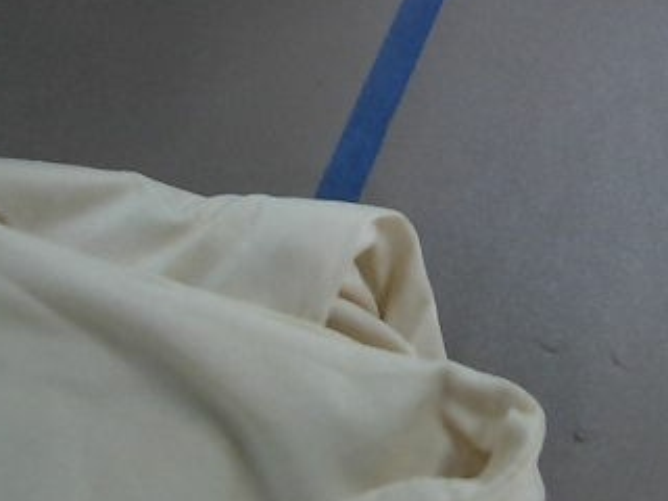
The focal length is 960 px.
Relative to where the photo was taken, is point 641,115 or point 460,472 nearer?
point 460,472

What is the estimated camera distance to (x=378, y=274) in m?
0.224

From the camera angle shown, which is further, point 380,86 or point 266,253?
point 380,86

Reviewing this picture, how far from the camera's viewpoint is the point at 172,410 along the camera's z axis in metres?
0.211

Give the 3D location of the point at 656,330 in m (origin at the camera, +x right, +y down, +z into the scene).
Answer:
(0.080, 0.020, 0.234)

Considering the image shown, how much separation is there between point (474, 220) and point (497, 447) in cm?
5.8

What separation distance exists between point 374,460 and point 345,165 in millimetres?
70

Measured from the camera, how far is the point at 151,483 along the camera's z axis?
0.677 feet

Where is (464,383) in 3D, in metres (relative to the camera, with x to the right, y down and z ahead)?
(0.028, 0.028, 0.207)

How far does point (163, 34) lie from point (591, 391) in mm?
133

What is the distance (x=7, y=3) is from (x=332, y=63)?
0.077m

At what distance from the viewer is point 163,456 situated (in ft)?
0.683

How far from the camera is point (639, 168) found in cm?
24.6

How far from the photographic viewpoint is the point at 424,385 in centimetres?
20.6

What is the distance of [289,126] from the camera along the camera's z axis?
9.22 inches

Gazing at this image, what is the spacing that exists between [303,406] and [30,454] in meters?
0.054

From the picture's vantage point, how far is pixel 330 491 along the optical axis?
0.688 ft

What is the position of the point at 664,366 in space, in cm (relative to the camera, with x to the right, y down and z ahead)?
(8.1, 2.9, 23.2)

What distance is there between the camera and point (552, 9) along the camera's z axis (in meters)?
0.256

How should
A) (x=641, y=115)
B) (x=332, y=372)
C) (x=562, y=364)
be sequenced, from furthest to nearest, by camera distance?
(x=641, y=115) > (x=562, y=364) > (x=332, y=372)

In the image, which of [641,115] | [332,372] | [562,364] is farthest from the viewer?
[641,115]

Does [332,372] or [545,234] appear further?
[545,234]
